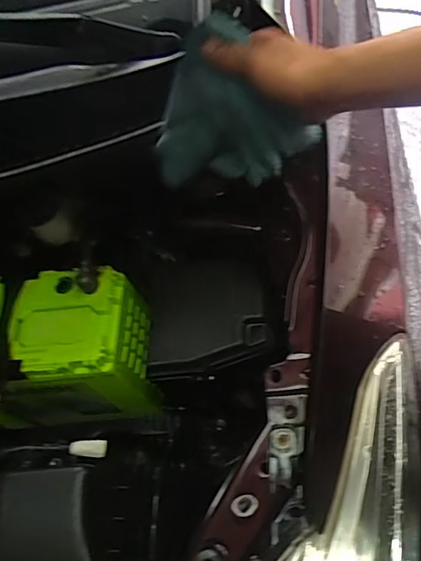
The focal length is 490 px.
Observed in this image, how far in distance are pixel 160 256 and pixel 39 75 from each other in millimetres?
235

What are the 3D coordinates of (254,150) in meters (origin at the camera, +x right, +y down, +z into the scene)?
(0.048, -0.130, 0.506)

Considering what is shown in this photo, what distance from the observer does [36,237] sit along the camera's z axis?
25.04 inches

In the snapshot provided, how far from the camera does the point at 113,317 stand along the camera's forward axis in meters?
0.578

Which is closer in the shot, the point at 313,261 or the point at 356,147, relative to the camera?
the point at 313,261

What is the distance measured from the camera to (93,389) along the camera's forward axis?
1.990ft

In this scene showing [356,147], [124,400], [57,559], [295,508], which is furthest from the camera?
[124,400]

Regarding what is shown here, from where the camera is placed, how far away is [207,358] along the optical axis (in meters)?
0.522

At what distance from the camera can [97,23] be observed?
1.862 ft

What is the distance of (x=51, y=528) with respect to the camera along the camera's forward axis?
497mm

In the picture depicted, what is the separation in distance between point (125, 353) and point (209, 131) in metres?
0.264

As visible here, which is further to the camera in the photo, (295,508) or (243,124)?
(243,124)

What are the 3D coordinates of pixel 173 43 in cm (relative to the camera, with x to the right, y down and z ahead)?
(-3.6, -25.6, 56.9)

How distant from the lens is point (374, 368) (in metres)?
0.474

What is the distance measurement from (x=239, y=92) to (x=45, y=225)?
0.297 m

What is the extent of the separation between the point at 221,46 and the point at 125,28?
17.5 centimetres

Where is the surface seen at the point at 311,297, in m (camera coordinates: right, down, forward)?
(0.103, 0.019, 0.488)

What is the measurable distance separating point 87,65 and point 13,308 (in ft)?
0.922

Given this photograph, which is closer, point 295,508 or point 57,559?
point 295,508

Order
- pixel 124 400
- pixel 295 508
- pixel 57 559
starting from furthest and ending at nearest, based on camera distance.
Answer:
pixel 124 400 → pixel 57 559 → pixel 295 508

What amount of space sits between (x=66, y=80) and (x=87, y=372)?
31.1cm

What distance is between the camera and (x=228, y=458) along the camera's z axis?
0.638m

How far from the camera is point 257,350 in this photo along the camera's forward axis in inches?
20.54
